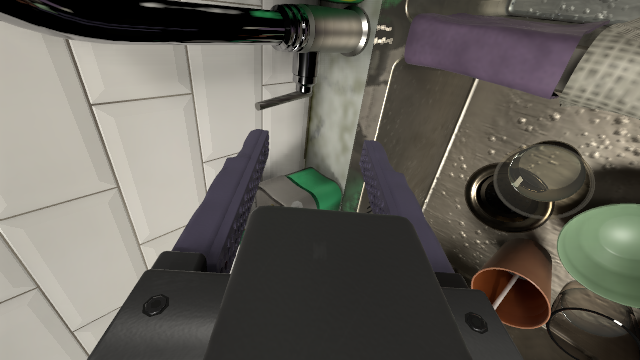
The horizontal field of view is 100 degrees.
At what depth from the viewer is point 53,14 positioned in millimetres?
116

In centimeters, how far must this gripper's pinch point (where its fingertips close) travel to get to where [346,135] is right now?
16.1

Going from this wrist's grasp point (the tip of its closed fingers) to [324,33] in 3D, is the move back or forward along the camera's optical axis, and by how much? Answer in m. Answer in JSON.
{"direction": "forward", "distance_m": 0.057}

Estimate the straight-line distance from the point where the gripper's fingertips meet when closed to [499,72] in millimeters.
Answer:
145

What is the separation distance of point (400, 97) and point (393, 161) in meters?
0.089

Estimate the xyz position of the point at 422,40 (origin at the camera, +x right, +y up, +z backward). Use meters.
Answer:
(0.084, 0.115, -0.222)

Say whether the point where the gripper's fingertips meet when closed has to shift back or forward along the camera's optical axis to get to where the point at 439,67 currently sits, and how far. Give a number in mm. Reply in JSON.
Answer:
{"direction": "forward", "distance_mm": 56}

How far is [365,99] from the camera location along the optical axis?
0.934 feet

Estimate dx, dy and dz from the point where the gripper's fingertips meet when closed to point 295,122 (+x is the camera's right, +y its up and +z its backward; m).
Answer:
(-0.028, 0.053, -0.176)

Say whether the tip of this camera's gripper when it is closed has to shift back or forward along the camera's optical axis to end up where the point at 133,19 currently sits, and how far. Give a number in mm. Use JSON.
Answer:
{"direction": "back", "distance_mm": 27}

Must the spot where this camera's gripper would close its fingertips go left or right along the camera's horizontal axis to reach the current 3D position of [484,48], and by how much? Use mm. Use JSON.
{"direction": "right", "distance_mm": 121}

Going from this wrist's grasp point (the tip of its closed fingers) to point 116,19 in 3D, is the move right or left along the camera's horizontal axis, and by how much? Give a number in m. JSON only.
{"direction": "left", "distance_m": 0.099}

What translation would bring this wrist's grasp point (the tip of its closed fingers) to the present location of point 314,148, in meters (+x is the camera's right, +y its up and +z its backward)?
(-0.005, 0.023, -0.201)

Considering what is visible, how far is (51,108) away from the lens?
0.178 m

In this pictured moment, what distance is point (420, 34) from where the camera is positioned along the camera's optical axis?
0.222 m

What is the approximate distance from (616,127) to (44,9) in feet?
1.632

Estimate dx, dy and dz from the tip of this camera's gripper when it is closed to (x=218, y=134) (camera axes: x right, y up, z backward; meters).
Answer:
(-0.100, 0.026, -0.106)

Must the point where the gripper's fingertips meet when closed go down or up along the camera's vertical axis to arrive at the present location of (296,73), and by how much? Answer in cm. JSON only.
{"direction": "up", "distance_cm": 7.6}

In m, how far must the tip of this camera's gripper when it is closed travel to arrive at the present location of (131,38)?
0.115

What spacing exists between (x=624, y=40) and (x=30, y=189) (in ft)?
1.271
